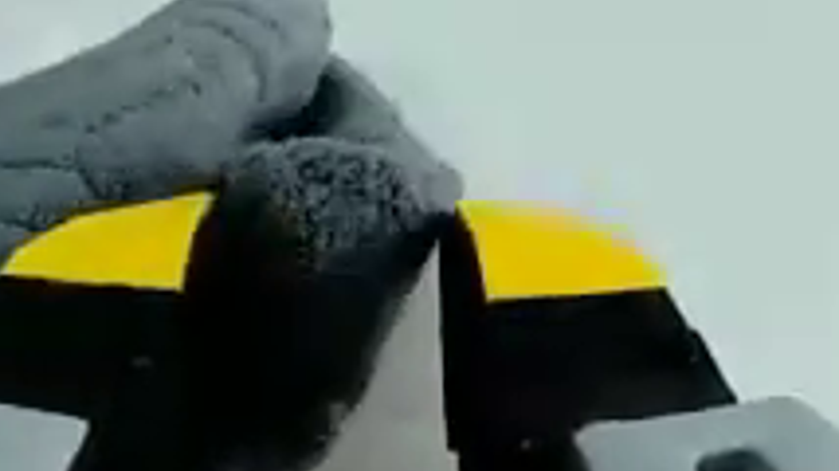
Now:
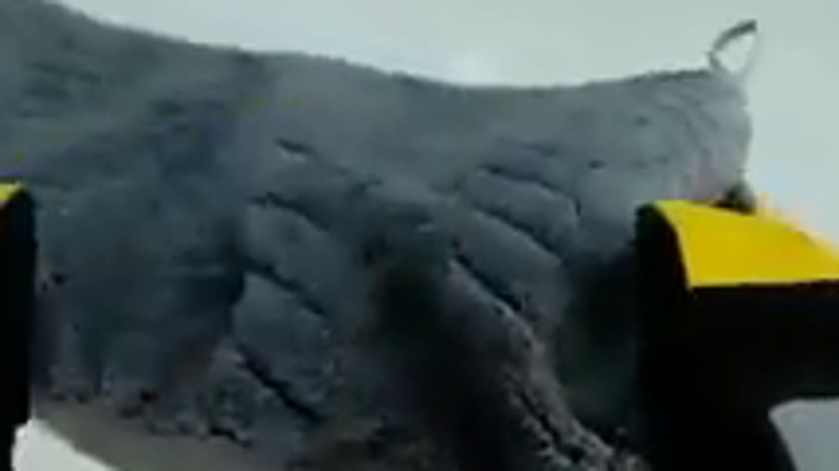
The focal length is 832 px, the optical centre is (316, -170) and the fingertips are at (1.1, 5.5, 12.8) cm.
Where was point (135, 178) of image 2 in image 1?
out of view
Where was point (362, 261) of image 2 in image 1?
out of view
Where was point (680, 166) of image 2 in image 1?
[223, 82]
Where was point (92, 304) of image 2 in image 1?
out of view
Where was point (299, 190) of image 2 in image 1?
out of view
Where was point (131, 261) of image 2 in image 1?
out of view
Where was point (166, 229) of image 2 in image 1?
out of view
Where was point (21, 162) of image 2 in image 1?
out of view
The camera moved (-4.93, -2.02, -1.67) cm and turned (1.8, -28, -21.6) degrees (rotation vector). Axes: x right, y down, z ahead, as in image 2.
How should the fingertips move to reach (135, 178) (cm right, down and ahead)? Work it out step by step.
In image 1: out of view, so can't triangulate
Depth ~ 19.8 cm
Right of the camera ~ -4.7 cm
Down from the camera ~ 9.0 cm
Offset = (right, down, depth) - fingertips = (-4.7, 9.0, 19.8) - (1.1, 5.5, 12.8) = (-5.8, 3.5, 7.0) cm
Between the fingers? no
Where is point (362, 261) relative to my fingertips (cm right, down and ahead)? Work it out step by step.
In image 1: out of view, so can't triangulate
Depth ~ 15.1 cm
Right of the camera ~ 0.9 cm
Down from the camera ~ 8.6 cm
Offset = (right, down, depth) - fingertips = (0.9, 8.6, 15.1) - (1.1, 5.5, 12.8) = (-0.2, 3.1, 2.3) cm
Between the fingers? no
